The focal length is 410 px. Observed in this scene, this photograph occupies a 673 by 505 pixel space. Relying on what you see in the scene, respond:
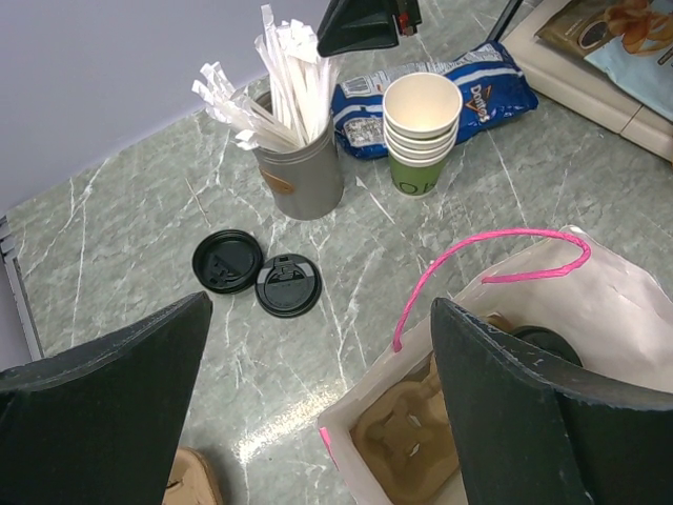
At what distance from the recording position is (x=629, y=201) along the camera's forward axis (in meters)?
0.56

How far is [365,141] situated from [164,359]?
515 mm

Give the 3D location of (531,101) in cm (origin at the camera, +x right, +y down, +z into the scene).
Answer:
(26.5, -20.8, 55.2)

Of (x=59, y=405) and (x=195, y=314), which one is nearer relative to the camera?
(x=59, y=405)

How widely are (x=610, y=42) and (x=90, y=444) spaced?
772 mm

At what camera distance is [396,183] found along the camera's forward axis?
0.57m

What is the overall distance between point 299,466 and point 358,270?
250mm

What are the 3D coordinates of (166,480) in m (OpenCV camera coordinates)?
(-0.047, 0.063, 0.115)

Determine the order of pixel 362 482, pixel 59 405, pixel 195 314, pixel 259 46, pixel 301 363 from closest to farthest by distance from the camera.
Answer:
1. pixel 59 405
2. pixel 195 314
3. pixel 362 482
4. pixel 259 46
5. pixel 301 363

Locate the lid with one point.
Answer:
(544, 343)

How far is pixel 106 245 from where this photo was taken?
61.7cm

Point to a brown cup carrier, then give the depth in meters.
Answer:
(405, 437), 0.441 meters

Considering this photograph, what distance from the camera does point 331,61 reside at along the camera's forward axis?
431 mm

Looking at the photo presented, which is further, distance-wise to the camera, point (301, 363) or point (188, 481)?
point (301, 363)

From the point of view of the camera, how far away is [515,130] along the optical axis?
0.63 m

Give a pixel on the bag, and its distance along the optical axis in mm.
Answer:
(590,284), 295 mm

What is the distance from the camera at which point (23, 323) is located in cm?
58.8

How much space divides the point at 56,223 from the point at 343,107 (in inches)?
19.09

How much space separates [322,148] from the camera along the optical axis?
0.48 meters

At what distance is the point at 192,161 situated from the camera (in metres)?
0.67
